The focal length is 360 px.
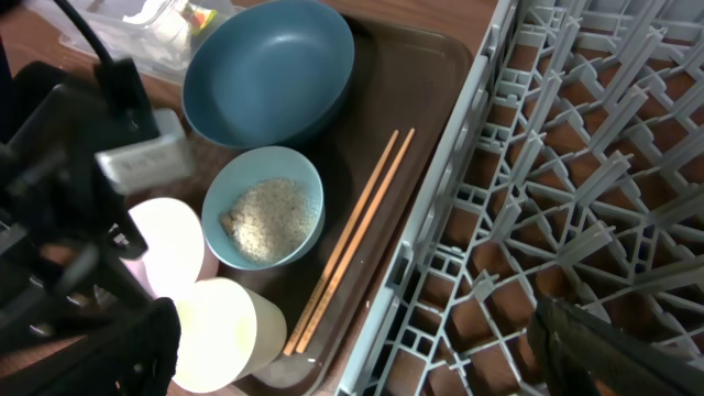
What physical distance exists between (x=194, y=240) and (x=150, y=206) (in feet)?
0.178

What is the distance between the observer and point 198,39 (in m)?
0.481

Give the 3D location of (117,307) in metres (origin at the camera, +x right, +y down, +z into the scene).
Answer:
(-0.123, 0.059, 0.188)

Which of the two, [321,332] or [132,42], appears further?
[132,42]

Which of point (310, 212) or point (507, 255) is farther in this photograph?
point (310, 212)

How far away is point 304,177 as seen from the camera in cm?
34.5

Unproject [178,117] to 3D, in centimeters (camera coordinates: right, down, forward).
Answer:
(-21.9, -10.2, 45.8)

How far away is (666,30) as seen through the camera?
32.9 cm

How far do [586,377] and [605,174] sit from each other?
20.9cm

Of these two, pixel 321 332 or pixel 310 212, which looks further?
pixel 310 212

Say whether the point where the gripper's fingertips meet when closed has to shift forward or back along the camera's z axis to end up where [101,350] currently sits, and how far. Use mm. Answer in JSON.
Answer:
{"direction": "back", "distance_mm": 28}

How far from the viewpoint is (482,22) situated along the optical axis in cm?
40.5

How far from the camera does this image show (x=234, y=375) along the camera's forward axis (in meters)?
0.239

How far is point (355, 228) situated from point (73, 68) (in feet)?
1.759

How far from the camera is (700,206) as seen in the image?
0.242 m

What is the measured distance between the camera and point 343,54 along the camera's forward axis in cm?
38.7

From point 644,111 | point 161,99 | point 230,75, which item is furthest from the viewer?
point 161,99

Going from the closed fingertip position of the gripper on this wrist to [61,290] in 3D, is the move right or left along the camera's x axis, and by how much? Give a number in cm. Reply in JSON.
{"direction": "left", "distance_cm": 13.2}

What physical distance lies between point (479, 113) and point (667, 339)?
0.215 metres

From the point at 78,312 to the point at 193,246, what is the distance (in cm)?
20.0

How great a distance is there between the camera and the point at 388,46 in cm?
42.0

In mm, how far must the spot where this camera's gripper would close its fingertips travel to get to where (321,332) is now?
237

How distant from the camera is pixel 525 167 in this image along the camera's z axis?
0.282 meters

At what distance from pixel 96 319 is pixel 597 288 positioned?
0.336m

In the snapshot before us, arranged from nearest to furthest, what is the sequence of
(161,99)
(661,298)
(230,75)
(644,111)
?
(661,298)
(644,111)
(230,75)
(161,99)

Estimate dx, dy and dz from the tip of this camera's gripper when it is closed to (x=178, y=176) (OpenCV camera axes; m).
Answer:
(-0.092, -0.046, 0.097)

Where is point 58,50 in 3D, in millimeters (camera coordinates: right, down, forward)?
(-474, -239, 578)
